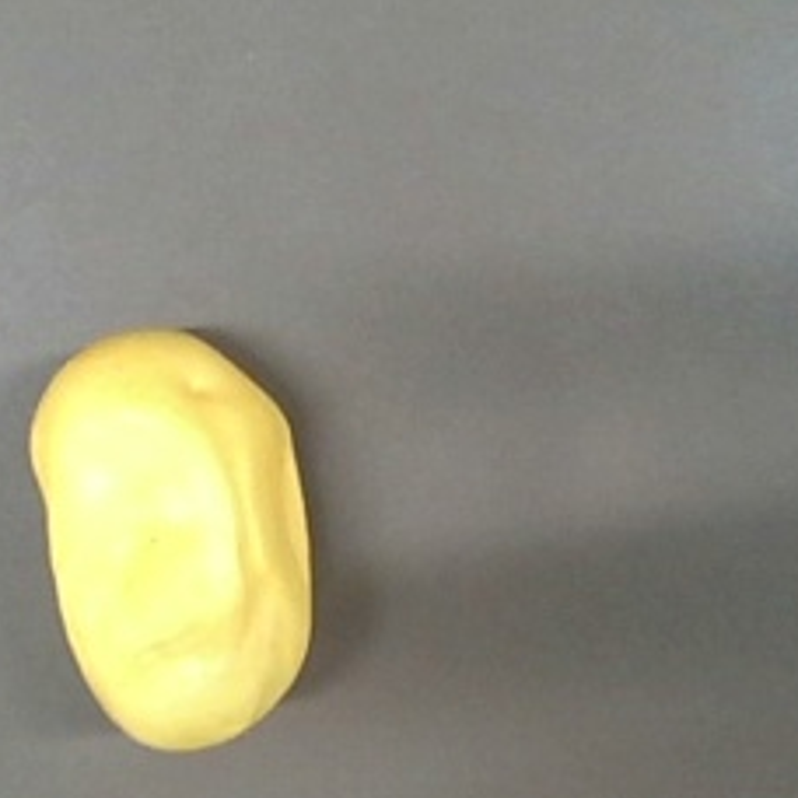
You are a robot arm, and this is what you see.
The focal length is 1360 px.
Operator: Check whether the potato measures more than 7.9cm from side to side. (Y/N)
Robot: N
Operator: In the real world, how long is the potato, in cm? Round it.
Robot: 9cm
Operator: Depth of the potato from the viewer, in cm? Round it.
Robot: 28cm
